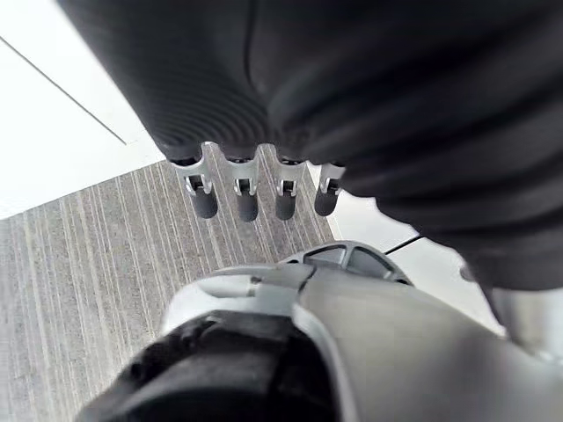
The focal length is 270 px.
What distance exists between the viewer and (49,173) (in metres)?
0.596

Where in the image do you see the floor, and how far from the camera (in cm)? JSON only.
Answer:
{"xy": [80, 291], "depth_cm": 59.0}

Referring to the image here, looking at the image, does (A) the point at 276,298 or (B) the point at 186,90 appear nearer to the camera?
(B) the point at 186,90

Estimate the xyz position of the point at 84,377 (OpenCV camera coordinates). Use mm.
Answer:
(-427, 331, 553)

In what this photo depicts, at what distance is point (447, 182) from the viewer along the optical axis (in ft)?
0.211

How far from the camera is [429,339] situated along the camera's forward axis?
0.092m

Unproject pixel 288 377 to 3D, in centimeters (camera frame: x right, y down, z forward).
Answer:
(0.0, 4.9, 8.2)

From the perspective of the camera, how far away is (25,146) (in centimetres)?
49.2

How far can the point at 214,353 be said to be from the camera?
0.283ft

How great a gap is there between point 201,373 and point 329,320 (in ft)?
0.153

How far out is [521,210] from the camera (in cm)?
6.1

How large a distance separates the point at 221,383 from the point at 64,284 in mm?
718

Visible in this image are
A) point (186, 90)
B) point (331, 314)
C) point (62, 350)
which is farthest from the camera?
point (62, 350)

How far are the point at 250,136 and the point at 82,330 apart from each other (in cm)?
70.4

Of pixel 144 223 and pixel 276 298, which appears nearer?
pixel 276 298

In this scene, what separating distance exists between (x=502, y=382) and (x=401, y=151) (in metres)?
0.098

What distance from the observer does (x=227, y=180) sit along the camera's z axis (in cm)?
61.0

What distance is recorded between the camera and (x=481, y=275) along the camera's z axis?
7.9cm
